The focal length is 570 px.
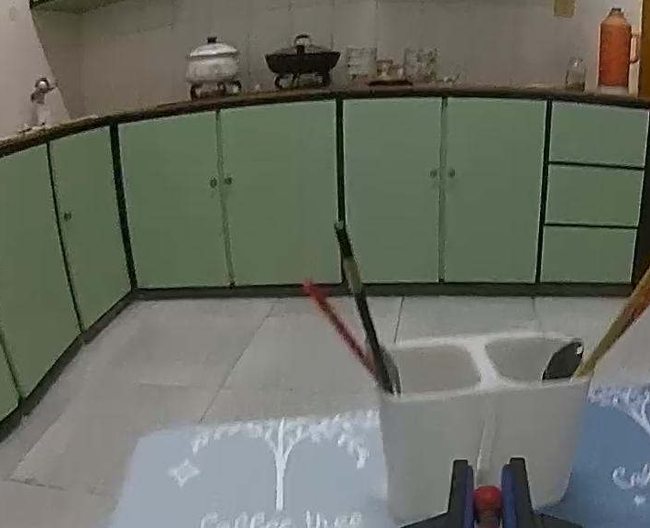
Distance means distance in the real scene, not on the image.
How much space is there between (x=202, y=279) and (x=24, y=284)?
2.670 feet

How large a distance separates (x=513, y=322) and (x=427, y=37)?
129.2 cm

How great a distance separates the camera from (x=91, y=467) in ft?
4.230

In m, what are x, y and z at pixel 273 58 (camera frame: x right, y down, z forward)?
(-0.238, -0.805, 2.126)

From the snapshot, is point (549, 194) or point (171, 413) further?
point (549, 194)

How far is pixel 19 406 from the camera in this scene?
1.590 meters

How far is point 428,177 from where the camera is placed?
6.423 feet

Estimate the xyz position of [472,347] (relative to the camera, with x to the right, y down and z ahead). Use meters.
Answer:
(0.105, 0.060, 0.388)

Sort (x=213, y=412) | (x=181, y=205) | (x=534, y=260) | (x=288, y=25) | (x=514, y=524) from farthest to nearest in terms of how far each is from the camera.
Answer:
(x=288, y=25), (x=181, y=205), (x=534, y=260), (x=213, y=412), (x=514, y=524)

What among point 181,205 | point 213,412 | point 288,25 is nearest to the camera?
point 213,412

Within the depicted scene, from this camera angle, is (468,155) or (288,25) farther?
(288,25)

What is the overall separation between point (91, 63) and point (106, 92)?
0.188m

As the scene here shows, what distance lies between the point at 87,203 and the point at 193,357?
2.410 ft

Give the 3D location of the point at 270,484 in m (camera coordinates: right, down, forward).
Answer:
(-0.052, 0.179, 0.444)

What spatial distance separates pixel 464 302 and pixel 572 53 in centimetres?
121.0

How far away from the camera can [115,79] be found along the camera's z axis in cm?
260.9

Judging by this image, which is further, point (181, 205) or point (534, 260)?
point (181, 205)

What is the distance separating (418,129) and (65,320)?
139.3 centimetres

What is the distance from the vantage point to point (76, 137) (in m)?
1.903

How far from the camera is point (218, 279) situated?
88.88 inches

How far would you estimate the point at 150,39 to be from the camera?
251.7 cm

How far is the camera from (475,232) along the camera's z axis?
6.514ft

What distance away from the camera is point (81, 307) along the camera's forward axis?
193.8cm
